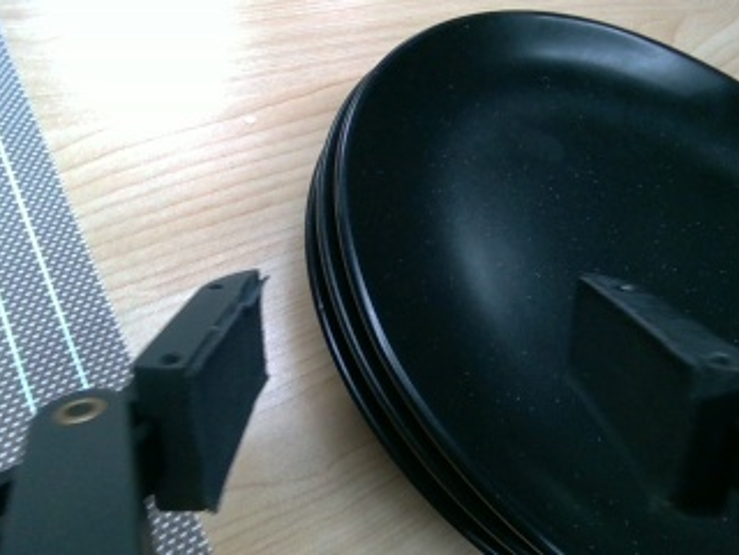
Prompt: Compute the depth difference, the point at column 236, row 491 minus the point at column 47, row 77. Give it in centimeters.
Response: -5.4

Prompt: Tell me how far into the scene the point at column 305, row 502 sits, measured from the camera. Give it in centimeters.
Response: 13.3

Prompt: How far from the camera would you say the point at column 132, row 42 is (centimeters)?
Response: 20.4

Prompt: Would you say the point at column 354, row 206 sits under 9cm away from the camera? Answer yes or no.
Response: no

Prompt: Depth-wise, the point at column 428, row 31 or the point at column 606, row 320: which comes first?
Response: point at column 606, row 320

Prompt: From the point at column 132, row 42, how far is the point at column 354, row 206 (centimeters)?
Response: 13.6

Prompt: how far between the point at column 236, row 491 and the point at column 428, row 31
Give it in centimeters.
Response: 16.2

